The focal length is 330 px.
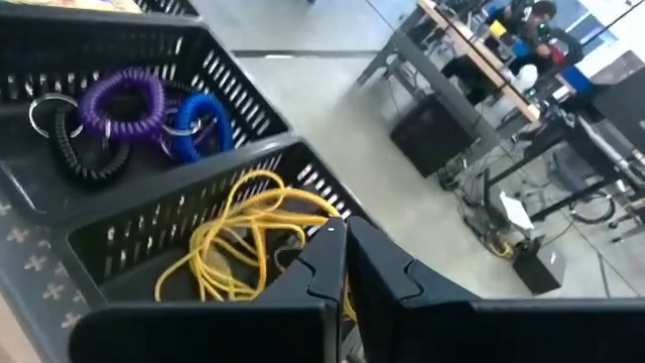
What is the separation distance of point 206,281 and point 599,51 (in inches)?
162.46

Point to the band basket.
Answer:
[151, 237]

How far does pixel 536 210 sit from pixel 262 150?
146.72 inches

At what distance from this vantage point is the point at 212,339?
36 millimetres

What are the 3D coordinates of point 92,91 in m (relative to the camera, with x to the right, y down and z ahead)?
(-0.135, -0.052, 0.192)

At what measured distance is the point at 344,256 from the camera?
3.17 inches

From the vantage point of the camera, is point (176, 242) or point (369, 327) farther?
point (176, 242)

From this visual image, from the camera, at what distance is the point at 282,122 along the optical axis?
9.10 inches

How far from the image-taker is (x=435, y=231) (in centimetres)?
226.1

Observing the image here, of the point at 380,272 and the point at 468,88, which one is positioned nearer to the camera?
the point at 380,272

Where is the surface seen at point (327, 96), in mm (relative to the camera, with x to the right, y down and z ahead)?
(42, -623, 2450)

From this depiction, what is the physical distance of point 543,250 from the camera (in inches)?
106.97

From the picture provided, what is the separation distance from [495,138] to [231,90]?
2.60 metres

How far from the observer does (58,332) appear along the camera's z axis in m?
0.14

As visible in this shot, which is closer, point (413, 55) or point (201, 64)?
point (201, 64)

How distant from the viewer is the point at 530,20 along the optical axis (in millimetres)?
2512

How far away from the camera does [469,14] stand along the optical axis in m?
2.52

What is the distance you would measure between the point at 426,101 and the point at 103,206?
2586mm
